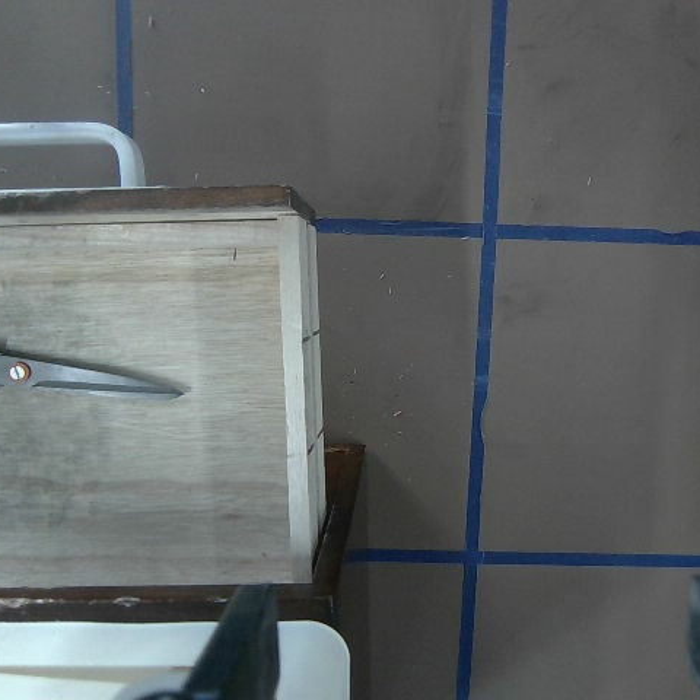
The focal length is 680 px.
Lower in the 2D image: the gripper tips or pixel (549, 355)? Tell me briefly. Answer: The gripper tips are lower in the 2D image.
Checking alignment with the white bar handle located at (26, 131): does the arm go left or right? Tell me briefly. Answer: Going by the photo, left.
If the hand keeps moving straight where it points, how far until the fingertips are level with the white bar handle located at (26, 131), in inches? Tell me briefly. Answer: Roughly 6in ahead of the tips.
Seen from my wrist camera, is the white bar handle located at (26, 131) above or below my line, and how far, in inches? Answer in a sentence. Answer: Move 6in up.
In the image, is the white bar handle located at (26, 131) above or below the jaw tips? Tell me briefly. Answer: The white bar handle located at (26, 131) appears above the jaw tips in the image.
